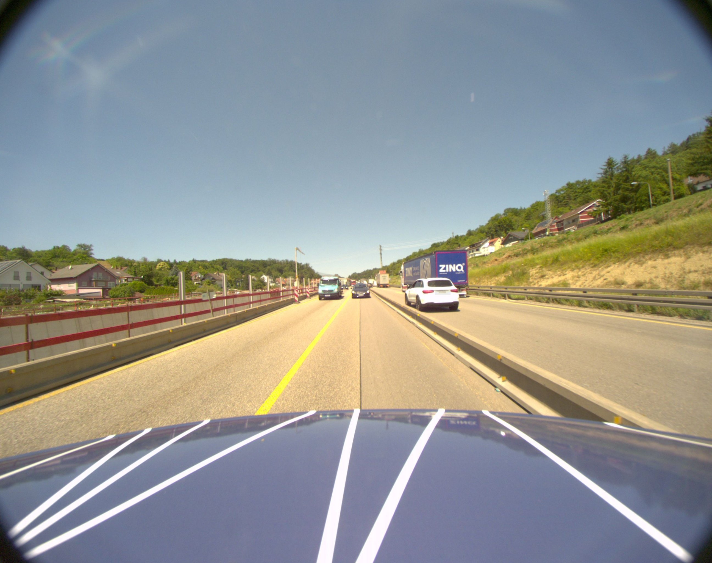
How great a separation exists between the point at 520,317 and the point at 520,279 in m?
15.6

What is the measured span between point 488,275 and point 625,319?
22.5 m

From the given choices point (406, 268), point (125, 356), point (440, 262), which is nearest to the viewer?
point (125, 356)

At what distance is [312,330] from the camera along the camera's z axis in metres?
9.14

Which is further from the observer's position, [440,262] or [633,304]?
[440,262]

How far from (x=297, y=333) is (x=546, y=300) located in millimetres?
13379

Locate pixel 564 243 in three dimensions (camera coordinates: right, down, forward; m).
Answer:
(37.56, -7.45, 45.33)

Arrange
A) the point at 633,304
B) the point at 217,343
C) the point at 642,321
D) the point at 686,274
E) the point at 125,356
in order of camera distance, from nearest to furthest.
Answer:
1. the point at 125,356
2. the point at 217,343
3. the point at 642,321
4. the point at 633,304
5. the point at 686,274

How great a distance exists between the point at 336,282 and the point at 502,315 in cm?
1720

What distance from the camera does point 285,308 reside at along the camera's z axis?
57.8 ft

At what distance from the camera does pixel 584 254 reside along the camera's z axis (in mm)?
18739

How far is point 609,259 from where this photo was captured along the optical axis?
16.5 m

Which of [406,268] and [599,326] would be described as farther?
[406,268]

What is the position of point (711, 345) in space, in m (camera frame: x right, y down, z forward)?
(7.85, 1.36, 5.55)

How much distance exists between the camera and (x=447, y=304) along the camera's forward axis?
10133 millimetres

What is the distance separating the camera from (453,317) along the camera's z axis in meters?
10.6

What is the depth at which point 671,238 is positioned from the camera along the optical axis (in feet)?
45.8

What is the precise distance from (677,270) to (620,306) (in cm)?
625

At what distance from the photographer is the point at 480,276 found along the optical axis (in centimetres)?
3150

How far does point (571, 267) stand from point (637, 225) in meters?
26.0

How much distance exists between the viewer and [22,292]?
2169 inches

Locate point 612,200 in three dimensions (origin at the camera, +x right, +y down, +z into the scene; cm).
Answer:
(5183, -1702, 5078)

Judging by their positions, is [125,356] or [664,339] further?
[664,339]
